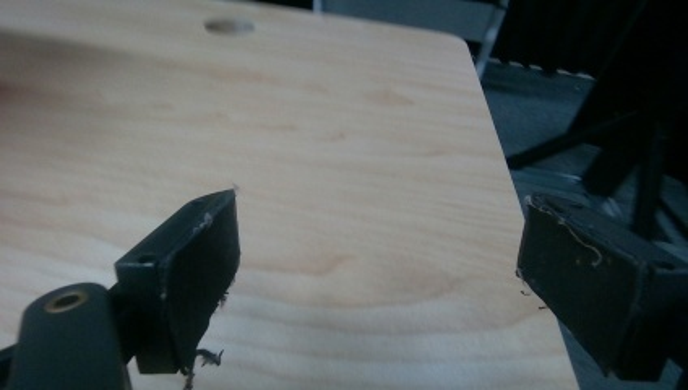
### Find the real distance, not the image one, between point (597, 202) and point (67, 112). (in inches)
roughly 60.0 inches

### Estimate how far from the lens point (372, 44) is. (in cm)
roughly 36.6 centimetres

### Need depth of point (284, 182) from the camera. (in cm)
roughly 19.3 centimetres

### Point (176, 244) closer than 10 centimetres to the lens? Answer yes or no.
yes

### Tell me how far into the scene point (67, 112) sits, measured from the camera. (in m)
roughly 0.219 metres

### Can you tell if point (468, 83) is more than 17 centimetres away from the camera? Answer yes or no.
yes

